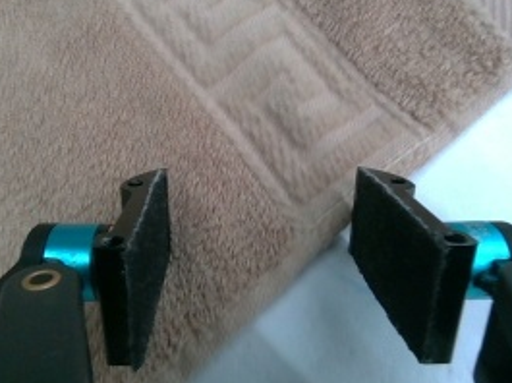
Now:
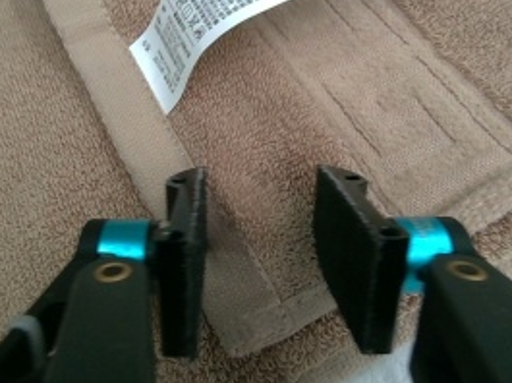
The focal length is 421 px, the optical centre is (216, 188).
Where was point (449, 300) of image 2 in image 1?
on the gripper
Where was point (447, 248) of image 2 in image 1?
on the gripper
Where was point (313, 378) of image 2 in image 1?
out of view
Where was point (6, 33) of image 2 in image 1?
out of view
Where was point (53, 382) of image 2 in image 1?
on the gripper
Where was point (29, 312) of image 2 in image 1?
on the gripper
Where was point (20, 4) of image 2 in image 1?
out of view
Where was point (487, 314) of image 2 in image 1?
on the gripper
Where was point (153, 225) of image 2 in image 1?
on the gripper
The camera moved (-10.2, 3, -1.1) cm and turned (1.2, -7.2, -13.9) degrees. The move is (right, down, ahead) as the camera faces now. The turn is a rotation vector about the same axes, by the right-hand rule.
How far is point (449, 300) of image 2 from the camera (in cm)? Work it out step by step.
In image 1: it moves with the camera, so can't triangulate
Depth by eye ≈ 6.3 cm
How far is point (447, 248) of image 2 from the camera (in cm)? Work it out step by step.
In image 1: it moves with the camera, so can't triangulate
Depth by eye ≈ 7.6 cm
